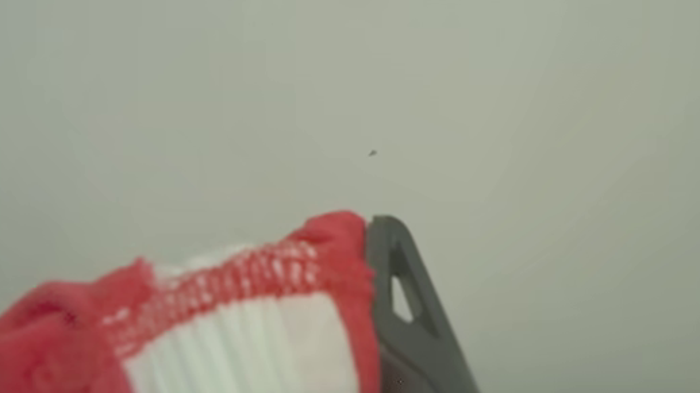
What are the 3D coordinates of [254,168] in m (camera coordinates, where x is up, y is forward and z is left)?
(0.021, 0.474, 0.066)

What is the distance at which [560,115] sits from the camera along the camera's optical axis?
1.704ft

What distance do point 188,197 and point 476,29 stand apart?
0.773ft

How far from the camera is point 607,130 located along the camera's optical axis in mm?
537

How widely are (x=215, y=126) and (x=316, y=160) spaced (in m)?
0.076

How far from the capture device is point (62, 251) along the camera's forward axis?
464mm

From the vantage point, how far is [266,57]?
44.1 cm

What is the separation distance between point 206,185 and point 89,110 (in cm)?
9.0

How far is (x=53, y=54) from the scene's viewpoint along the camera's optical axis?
0.405 metres

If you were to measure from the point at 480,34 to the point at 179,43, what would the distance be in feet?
0.678

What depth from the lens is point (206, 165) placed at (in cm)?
46.3

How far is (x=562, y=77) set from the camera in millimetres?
503

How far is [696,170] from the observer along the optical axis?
0.580m

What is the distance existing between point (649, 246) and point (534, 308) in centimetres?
12.4

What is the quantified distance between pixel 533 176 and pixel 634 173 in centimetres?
10.1

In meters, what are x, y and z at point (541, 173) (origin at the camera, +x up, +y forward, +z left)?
(0.020, 0.541, -0.160)

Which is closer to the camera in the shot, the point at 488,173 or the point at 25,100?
the point at 25,100

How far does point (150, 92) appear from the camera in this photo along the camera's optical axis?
0.431 metres

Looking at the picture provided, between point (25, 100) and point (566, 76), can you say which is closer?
point (25, 100)

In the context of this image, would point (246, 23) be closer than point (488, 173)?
Yes

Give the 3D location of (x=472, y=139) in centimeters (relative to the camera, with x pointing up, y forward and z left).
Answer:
(4.5, 51.0, -9.6)
